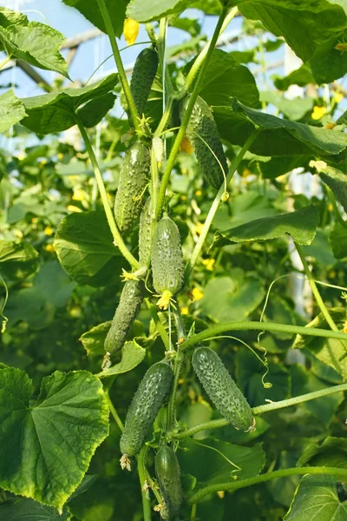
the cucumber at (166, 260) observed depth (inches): 37
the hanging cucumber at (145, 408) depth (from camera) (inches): 38
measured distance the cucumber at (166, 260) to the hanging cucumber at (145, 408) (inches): 6
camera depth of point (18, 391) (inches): 38
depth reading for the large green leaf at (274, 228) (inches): 42
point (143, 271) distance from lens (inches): 40
